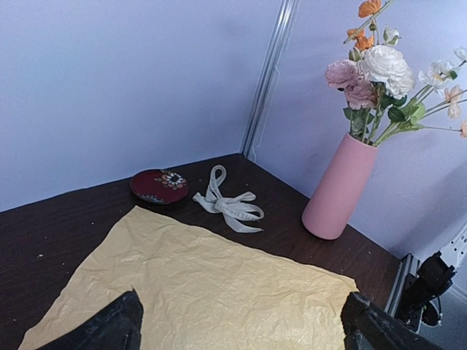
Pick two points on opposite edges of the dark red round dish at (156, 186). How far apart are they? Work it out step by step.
True span: about 15.3 cm
Opposite edges: (130, 187), (188, 187)
Apparent span = 188 - 130 = 58 px
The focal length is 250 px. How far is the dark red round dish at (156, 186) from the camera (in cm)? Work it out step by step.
Distance from the camera = focal length * true span / apparent span = 250 * 15.3 / 58 = 65.9 cm
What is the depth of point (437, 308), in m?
0.44
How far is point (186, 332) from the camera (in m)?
0.33
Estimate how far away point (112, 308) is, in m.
0.07
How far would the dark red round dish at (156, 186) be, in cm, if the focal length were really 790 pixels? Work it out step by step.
Distance from the camera = focal length * true span / apparent span = 790 * 15.3 / 58 = 208.4 cm
